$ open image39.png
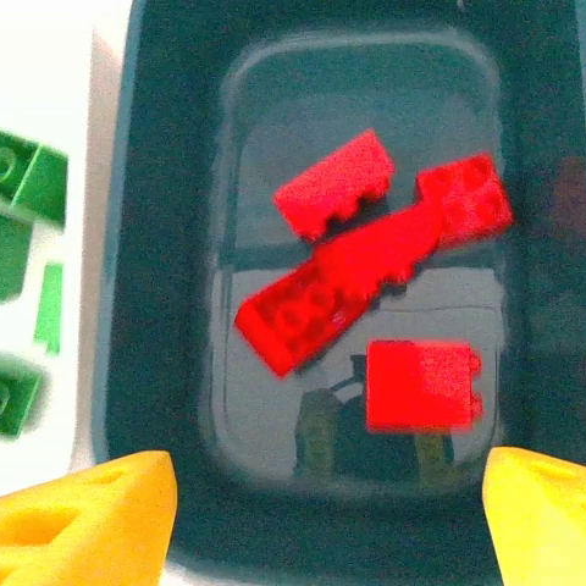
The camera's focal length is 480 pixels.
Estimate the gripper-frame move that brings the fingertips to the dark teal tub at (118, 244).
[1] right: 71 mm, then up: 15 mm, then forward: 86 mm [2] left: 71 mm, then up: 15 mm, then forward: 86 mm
[2] left: 71 mm, then up: 15 mm, then forward: 86 mm
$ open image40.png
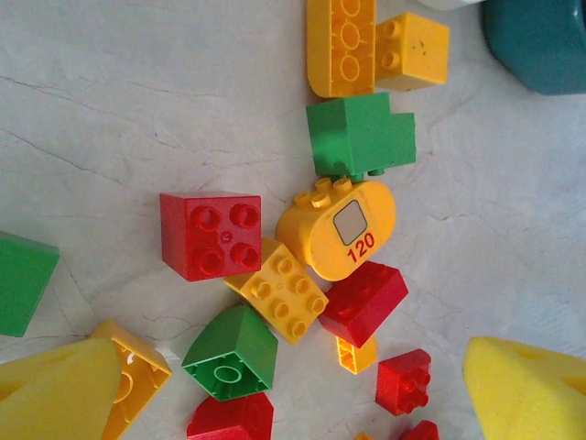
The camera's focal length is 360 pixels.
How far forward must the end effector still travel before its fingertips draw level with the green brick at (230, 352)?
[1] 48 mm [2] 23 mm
[1] 48 mm
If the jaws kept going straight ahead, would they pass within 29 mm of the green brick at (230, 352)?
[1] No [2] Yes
[1] No
